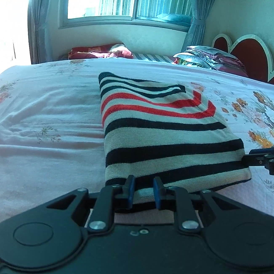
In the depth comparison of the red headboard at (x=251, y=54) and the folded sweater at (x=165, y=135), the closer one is the folded sweater.
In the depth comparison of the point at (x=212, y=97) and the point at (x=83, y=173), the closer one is the point at (x=83, y=173).
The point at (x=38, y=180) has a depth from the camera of 0.179 meters.
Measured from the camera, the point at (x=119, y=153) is 0.182 meters away.
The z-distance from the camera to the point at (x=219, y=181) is 0.179 meters.
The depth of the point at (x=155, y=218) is 0.167 meters.
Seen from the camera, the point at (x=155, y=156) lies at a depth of 0.184 meters.
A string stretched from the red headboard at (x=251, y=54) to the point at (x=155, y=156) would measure 1.855 meters.
